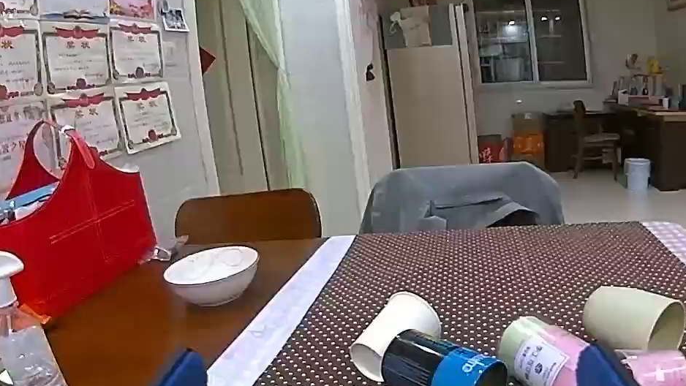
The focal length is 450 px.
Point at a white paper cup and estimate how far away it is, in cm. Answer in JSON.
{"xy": [404, 311], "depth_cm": 48.1}
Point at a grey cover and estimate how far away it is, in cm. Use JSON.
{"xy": [456, 196], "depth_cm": 114.3}
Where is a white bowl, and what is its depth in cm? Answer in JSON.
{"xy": [200, 285], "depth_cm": 64.9}
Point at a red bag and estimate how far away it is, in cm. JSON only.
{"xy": [91, 232], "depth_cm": 78.5}
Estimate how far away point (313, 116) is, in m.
2.490
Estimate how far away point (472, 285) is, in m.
0.661
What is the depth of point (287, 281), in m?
0.762
